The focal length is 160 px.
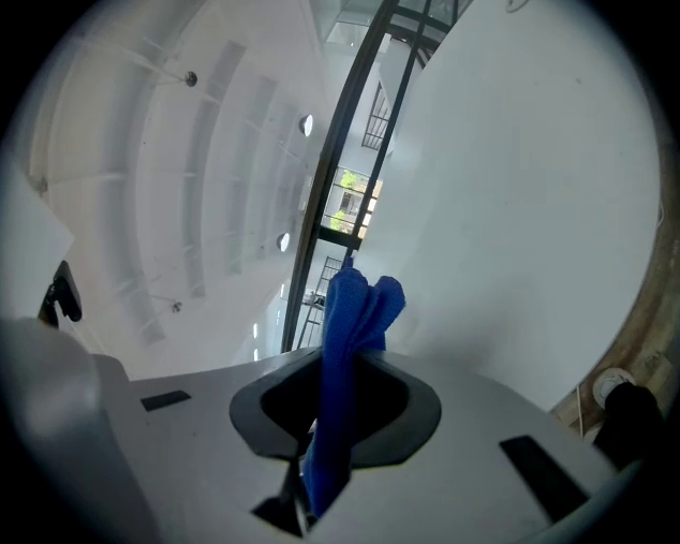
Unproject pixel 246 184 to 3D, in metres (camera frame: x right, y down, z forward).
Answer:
(-2.461, -2.300, 3.581)

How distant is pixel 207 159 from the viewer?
226.1 cm

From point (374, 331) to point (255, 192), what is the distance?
5199mm

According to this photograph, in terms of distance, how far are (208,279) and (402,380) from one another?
179.58 inches

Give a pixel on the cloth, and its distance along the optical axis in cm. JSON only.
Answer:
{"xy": [352, 313], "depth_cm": 9.8}

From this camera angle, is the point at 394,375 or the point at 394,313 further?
the point at 394,313

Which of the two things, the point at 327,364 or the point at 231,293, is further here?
the point at 231,293

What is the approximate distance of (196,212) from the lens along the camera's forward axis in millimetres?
2542

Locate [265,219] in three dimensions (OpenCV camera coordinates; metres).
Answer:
(-2.450, -1.725, 4.904)

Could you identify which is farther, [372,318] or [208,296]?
[208,296]

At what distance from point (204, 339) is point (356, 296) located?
4.148 meters

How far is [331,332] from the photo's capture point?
0.096 metres

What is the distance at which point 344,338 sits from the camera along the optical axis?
0.094 meters

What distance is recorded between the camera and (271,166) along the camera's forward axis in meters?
4.175

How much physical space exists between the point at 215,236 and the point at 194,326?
6.812ft

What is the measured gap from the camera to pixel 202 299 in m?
3.072

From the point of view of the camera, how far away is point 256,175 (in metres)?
3.803

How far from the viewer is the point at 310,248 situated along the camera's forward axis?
29.86 inches
